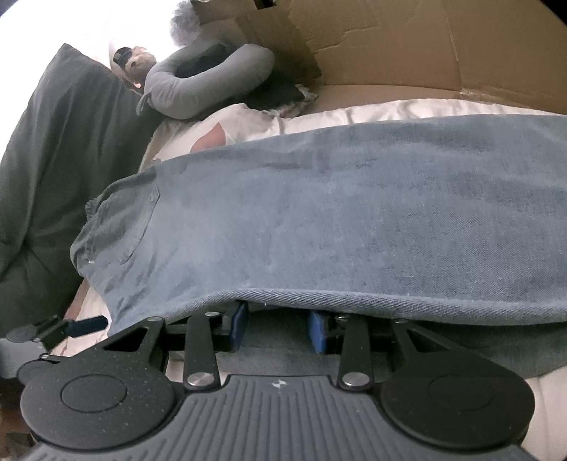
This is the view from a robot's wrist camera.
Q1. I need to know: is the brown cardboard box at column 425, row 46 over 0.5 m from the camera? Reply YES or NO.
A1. NO

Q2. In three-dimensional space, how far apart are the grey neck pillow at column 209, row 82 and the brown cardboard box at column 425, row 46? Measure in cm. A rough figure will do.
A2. The straight-line distance between the grey neck pillow at column 209, row 82 and the brown cardboard box at column 425, row 46 is 38 cm.

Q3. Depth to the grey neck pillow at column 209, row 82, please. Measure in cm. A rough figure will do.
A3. The camera is separated from the grey neck pillow at column 209, row 82 by 42 cm.

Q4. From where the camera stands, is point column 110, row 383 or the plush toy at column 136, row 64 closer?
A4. From the camera's viewpoint, the closer of point column 110, row 383 and the plush toy at column 136, row 64 is point column 110, row 383.

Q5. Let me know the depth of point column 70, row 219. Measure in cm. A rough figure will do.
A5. From the viewpoint of this photo, point column 70, row 219 is 44 cm away.

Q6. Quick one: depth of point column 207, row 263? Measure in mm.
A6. From the viewpoint of this photo, point column 207, row 263 is 260 mm away.

